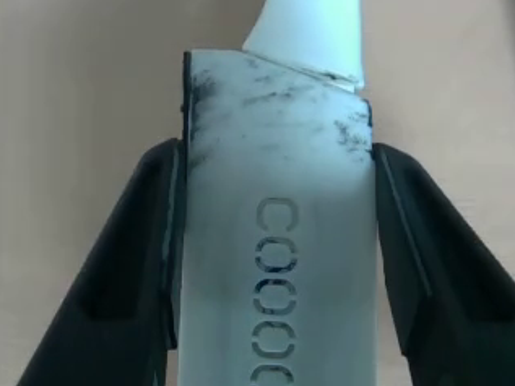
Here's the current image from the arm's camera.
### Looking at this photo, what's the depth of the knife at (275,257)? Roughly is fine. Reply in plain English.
Roughly 12 centimeters.

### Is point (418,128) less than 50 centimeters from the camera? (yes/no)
Yes.

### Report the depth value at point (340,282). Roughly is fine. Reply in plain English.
The camera is 12 centimeters from point (340,282).

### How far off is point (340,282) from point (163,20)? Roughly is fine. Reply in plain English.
About 17 centimeters, straight-line.

